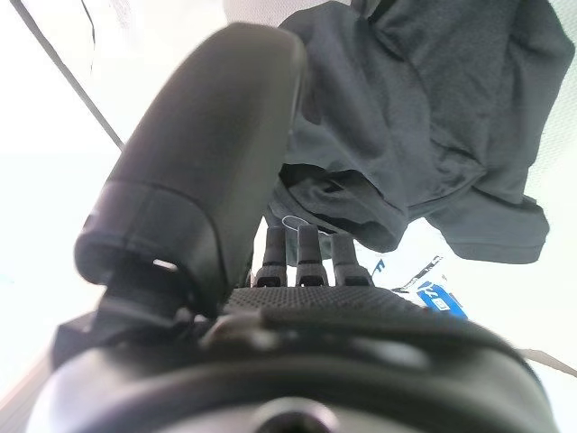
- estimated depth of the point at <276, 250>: 5.1 inches
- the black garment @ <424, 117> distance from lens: 9.6 inches
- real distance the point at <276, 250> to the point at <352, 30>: 8.6 inches
